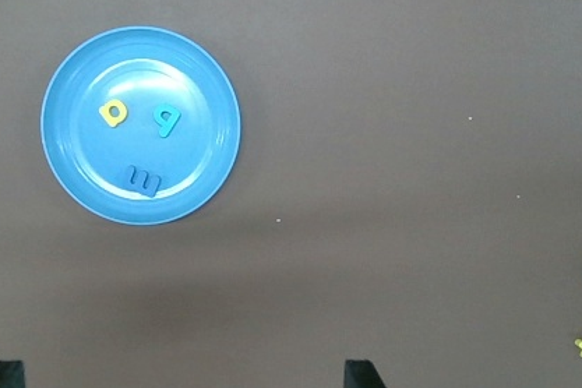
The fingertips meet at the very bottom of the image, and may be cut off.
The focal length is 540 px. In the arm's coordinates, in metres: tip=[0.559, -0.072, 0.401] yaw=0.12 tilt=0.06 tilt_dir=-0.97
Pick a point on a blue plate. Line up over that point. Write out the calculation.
Blue plate: pixel (189, 78)
Going straight down, the gripper lands at: (200, 175)
Error right in the image ≈ -0.009 m
Error up in the image ≈ 0.098 m
Image right, in the arm's axes = (cos(yaw), sin(yaw)) = (cos(0.12), sin(0.12)) = (0.993, 0.120)
Image up, in the arm's axes = (-sin(yaw), cos(yaw)) = (-0.120, 0.993)
Move = error right × image right + error up × image up = -0.009 × (0.993, 0.120) + 0.098 × (-0.120, 0.993) = (-0.021, 0.096) m
New position = tip + move = (0.559, -0.072) + (-0.021, 0.096) = (0.538, 0.024) m
Distance to move = √((-0.021)² + 0.096²) = 0.098 m
Lined up before the move (within 0.02 m)? 0.098 ≥ 0.02, so no
